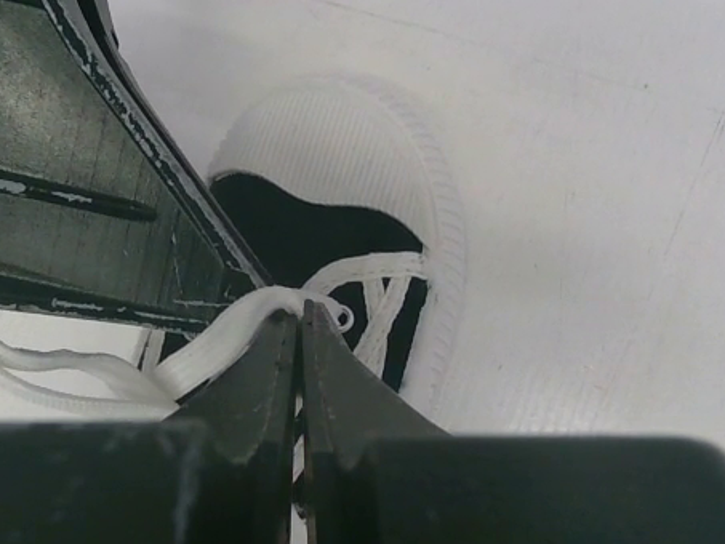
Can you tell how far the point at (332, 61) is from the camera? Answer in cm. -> 24.8 cm
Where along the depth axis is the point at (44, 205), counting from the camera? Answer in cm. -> 12.3 cm
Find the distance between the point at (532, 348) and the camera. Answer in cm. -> 21.9 cm
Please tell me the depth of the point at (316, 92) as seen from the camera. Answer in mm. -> 205 mm
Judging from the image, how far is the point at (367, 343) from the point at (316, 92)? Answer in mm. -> 85 mm
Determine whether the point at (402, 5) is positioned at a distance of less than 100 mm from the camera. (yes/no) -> no
